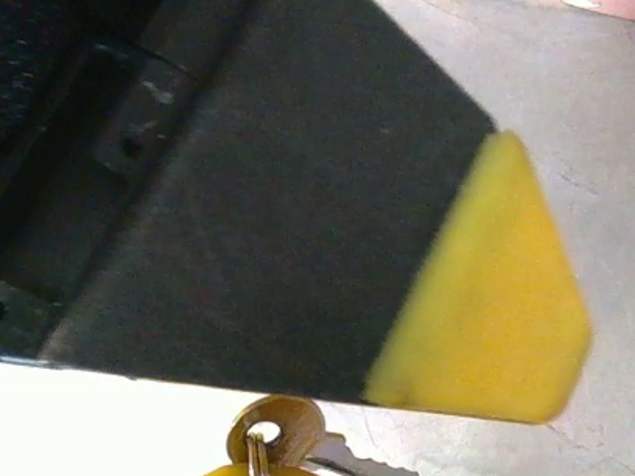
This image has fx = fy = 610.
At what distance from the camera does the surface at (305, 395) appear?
0.065m
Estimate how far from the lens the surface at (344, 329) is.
0.067m
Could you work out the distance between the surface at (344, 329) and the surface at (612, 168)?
0.222m
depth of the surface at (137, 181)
0.068m
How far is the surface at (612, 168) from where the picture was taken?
0.255m
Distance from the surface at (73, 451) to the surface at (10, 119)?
0.253m
